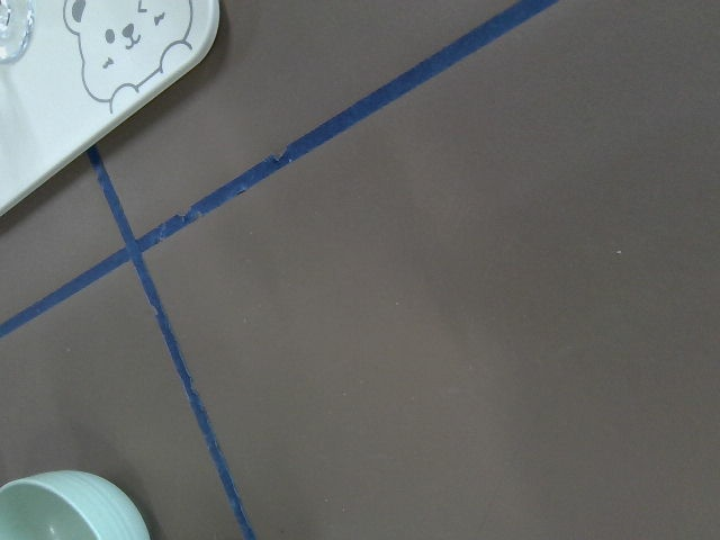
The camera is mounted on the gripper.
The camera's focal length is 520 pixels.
Please estimate how far pixel column 341, row 449 lies from pixel column 186, row 510. Answer in centimeters. A rough figure will do. Answer in a sentence.
In the real scene, pixel column 341, row 449 and pixel column 186, row 510 are separated by 14 centimetres, point to point.
Looking at this photo, what's the depth of pixel column 447, row 198 in centimeters? A rough figure will do. Answer in a sentence.
Pixel column 447, row 198 lies at roughly 27 centimetres from the camera.
i need the depth for pixel column 597, row 282
Answer in centimeters. A rough figure will do. Answer in a sentence.
Pixel column 597, row 282 lies at roughly 25 centimetres from the camera.
Could you check which is nearer to the camera, pixel column 341, row 449 or pixel column 186, row 510? Answer in a sentence.
Comparing pixel column 341, row 449 and pixel column 186, row 510, the smaller distance from the camera belongs to pixel column 341, row 449.
Based on this photo, what's the distance between pixel column 597, row 282 and pixel column 396, row 155 in centimeters? A rough figure will do. Answer in a sentence.
Measured point to point, pixel column 597, row 282 and pixel column 396, row 155 are 12 centimetres apart.
